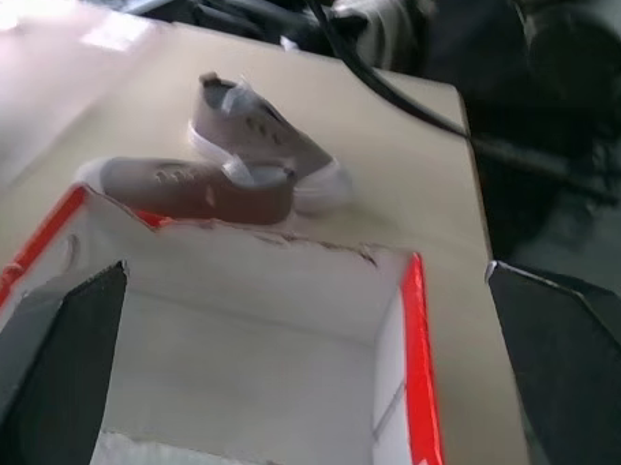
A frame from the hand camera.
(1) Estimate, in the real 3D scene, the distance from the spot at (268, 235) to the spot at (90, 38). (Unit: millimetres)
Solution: ~446 mm
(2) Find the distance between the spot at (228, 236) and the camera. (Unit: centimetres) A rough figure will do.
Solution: ~30 cm
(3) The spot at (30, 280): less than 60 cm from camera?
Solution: yes
